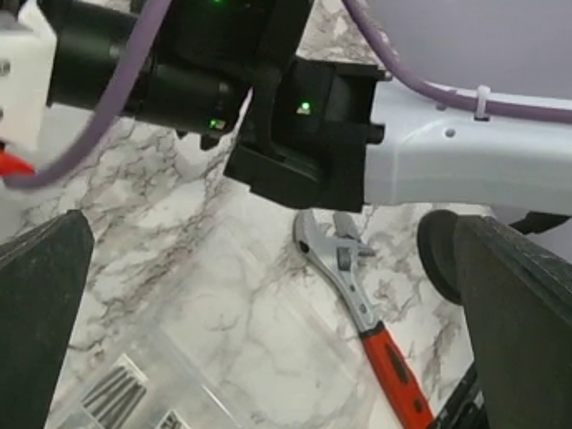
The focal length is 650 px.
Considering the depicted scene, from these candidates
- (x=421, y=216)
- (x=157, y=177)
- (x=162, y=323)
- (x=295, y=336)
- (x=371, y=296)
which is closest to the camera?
(x=162, y=323)

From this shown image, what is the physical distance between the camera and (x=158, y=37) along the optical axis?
0.313 metres

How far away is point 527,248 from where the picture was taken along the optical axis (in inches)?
4.60

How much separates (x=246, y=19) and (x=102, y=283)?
0.236m

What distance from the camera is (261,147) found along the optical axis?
1.095 feet

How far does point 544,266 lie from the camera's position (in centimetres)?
10.7

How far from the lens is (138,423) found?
0.432 meters

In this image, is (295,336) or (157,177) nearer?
(157,177)

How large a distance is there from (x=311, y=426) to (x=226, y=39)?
1.116 feet

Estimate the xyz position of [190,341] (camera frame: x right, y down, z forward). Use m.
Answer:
(-0.069, 0.091, 0.483)

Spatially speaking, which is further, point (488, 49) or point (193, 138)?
point (488, 49)

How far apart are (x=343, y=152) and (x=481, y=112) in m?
0.073

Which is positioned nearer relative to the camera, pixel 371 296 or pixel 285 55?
pixel 285 55

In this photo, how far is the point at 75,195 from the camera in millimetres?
462

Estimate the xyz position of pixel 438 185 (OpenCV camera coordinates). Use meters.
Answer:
(0.079, -0.016, 0.337)

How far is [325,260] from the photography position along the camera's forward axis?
1.933 ft

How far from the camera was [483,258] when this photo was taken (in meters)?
0.128

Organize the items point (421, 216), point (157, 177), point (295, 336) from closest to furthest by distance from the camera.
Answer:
1. point (157, 177)
2. point (295, 336)
3. point (421, 216)

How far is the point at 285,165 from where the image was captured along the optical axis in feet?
1.104

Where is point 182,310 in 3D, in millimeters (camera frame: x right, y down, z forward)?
(-76, 69, 488)

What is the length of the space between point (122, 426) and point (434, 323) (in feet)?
1.187

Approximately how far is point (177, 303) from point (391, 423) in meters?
0.231

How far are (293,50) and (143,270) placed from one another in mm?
232
